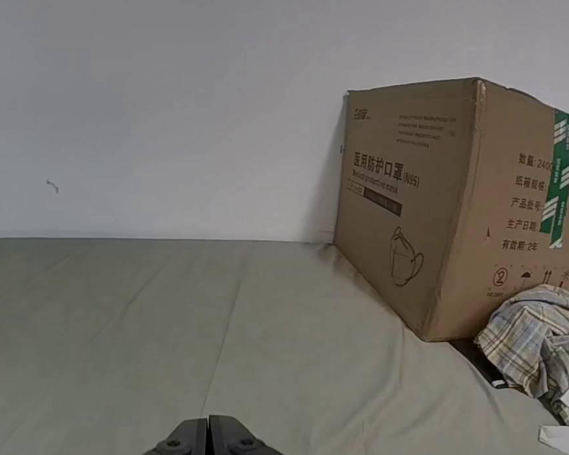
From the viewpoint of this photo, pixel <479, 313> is 68.6 centimeters away.
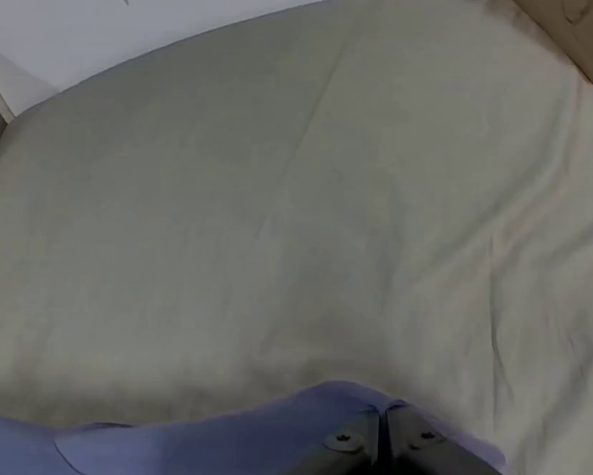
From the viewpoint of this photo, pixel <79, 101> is 86.2 centimeters away.
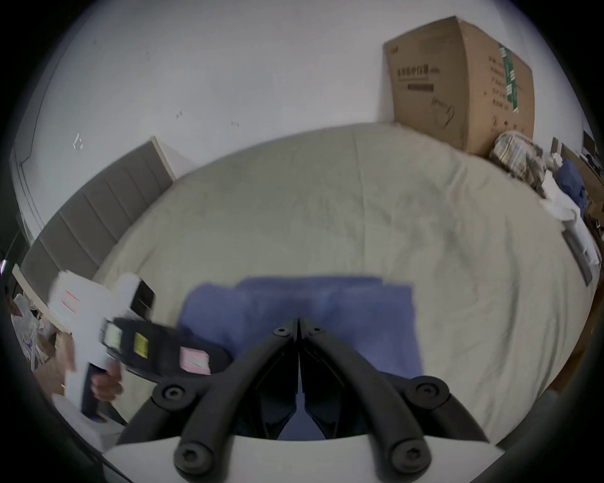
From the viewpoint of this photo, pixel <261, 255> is 24.8 centimeters away.
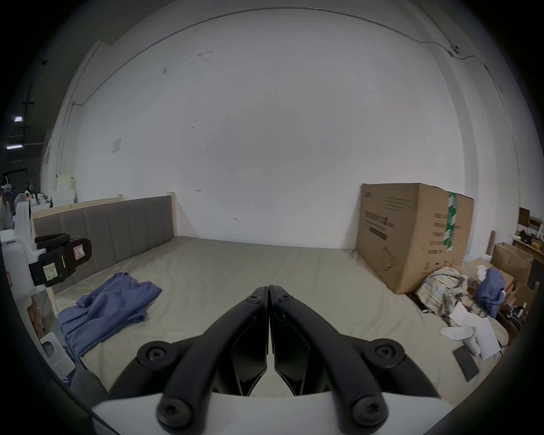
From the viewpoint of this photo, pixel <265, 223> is 117.1 centimeters away.
